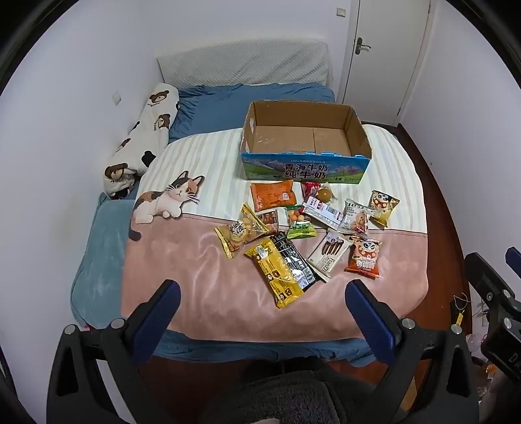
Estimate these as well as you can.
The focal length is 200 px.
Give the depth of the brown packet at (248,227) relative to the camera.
18.4 inches.
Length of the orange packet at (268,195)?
4.0 inches.
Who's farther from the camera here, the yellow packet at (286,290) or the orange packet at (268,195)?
The orange packet.
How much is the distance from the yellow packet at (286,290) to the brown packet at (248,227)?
6.7 inches.
